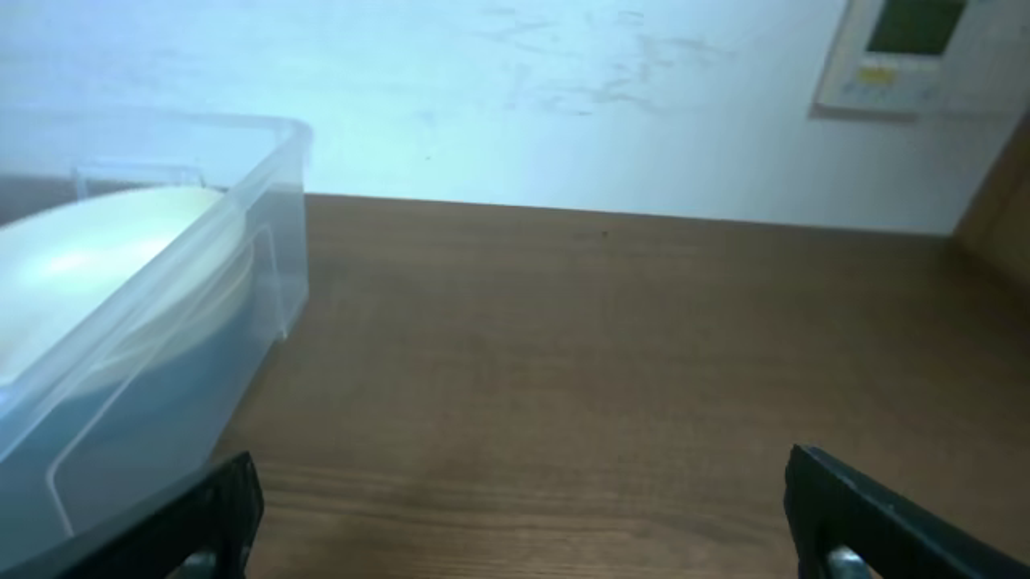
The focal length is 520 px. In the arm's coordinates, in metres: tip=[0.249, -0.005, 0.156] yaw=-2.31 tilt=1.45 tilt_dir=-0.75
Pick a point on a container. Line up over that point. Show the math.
Container: pixel (123, 388)
Where the gripper would land: below the image
Error right in the image ≈ -0.149 m
Error up in the image ≈ 0.090 m
Image right, in the arm's axes = (cos(yaw), sin(yaw)) = (cos(-2.31), sin(-2.31)) = (-0.674, -0.739)
Image up, in the arm's axes = (-sin(yaw), cos(yaw)) = (0.739, -0.674)
Move = error right * image right + error up * image up = -0.149 * (-0.674, -0.739) + 0.090 * (0.739, -0.674) = (0.167, 0.049) m
Goal = tip + move = (0.249, -0.005) + (0.167, 0.049) = (0.416, 0.044) m
Length of the move = sqrt(0.167^2 + 0.049^2) = 0.174 m
Lined up before the move (within 0.02 m)? 0.174 >= 0.02, so no
